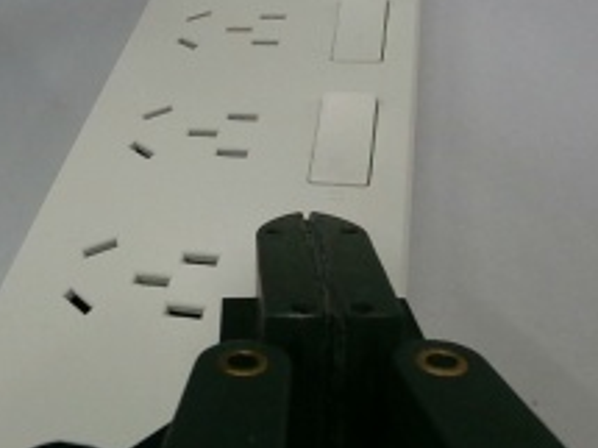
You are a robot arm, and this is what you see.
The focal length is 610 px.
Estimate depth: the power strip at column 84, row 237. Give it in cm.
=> 13.2 cm
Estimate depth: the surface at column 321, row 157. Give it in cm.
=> 13.9 cm
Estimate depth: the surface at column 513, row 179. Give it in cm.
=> 16.3 cm
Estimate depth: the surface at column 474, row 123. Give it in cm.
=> 17.7 cm
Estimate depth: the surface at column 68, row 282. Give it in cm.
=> 12.4 cm
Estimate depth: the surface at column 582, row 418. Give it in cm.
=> 12.3 cm
